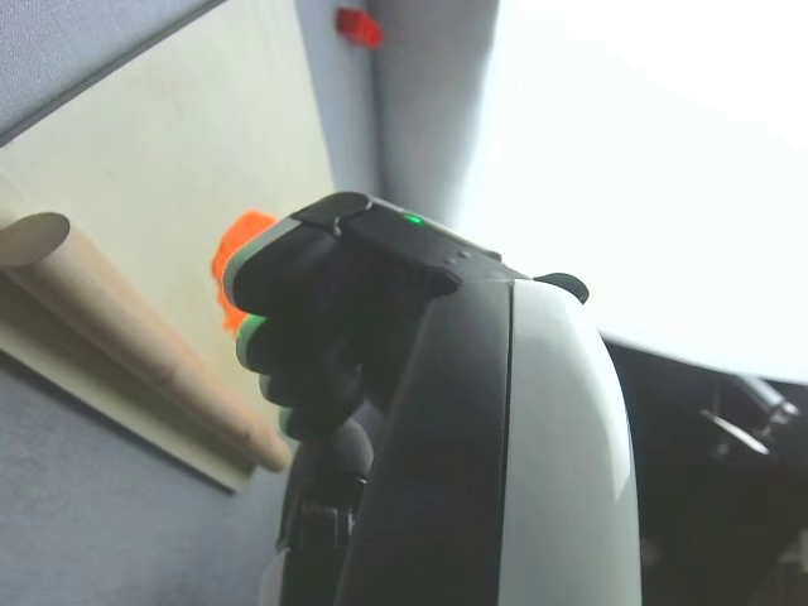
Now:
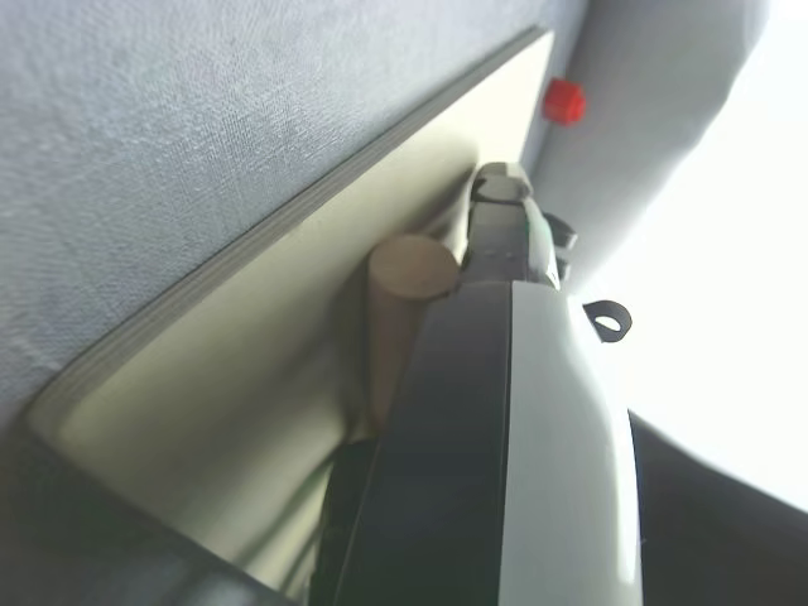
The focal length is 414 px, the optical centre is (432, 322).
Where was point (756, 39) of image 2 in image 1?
out of view
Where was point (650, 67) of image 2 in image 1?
out of view
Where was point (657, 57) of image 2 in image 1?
out of view
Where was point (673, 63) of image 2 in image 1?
out of view
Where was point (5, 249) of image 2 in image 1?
out of view
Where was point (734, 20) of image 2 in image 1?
out of view
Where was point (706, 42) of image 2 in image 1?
out of view
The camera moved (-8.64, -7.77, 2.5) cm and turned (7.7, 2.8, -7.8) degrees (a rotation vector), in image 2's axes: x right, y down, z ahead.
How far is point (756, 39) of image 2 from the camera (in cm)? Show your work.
Same point in image 1: out of view, so can't triangulate
Depth by eye ≈ 21.7 cm
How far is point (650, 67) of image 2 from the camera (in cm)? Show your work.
Same point in image 1: out of view, so can't triangulate
Depth by eye ≈ 22.4 cm
